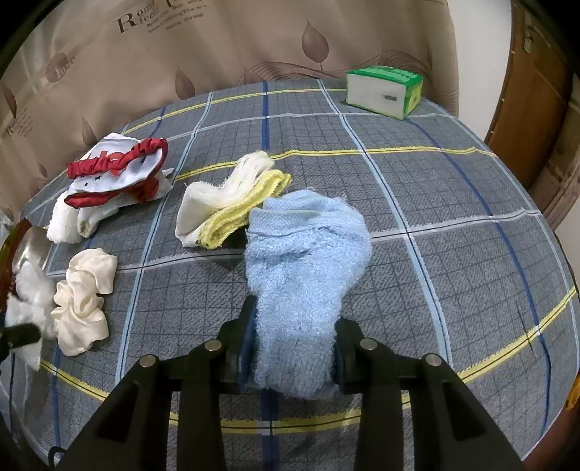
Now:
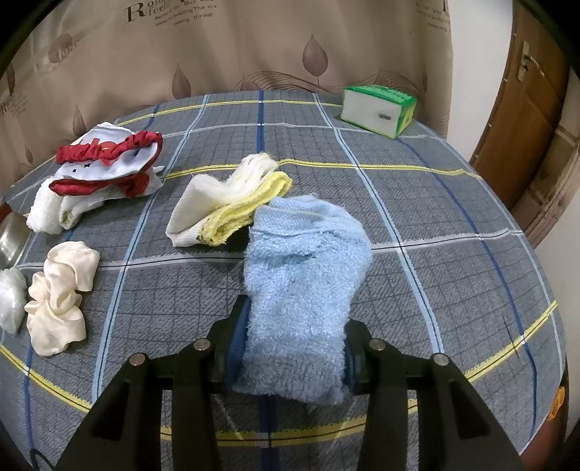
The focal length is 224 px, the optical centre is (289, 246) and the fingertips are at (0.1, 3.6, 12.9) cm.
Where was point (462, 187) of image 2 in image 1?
[474, 167]
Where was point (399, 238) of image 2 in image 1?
[406, 224]
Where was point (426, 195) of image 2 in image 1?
[436, 176]
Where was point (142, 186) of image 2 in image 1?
[152, 190]
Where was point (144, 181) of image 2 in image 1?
[154, 186]
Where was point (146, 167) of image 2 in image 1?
[154, 172]
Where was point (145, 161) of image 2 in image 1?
[151, 167]
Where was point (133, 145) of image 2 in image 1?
[139, 154]
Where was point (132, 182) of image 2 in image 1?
[142, 188]
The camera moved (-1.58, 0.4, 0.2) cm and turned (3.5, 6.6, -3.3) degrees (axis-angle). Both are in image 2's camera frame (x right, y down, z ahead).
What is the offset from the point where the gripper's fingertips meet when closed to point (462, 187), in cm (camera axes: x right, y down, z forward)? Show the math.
In image 1: (474, 167)
Lens distortion: too large to triangulate
Depth ≈ 21.2 cm
Right of the camera ≈ 21.7 cm
Down from the camera ≈ -7.4 cm
From the fingertips = (right, down, depth) − fingertips = (21.7, -7.4, 21.2) − (0.1, 3.6, 12.9) = (21.6, -11.0, 8.3) cm
Between the fingers? no
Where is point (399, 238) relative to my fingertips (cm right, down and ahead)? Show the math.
In image 1: (406, 224)
Lens distortion: significant, but it mostly cancels in the depth
Corrected for the turn = (406, 224) rotated by (-3.5, -6.6, 3.3) degrees = (375, 244)
Disparity in x = 375 − 399 = -24 px
Pixels from centre = 375 − 289 = 86 px
Depth = (focal length × move right − pixels from centre × move ahead) ÷ disparity = (224 × (-1.58) − 86 × 0.2) ÷ (-24) = (-353.92 − 17.2) ÷ (-24) = -371.12 ÷ (-24) = 15.5 cm
Right of the camera ≈ 8.4 cm
Down from the camera ≈ -0.6 cm
From the fingertips = (right, down, depth) − fingertips = (8.4, -0.6, 15.5) − (0.1, 3.6, 12.9) = (8.3, -4.2, 2.6) cm
Between the fingers? no
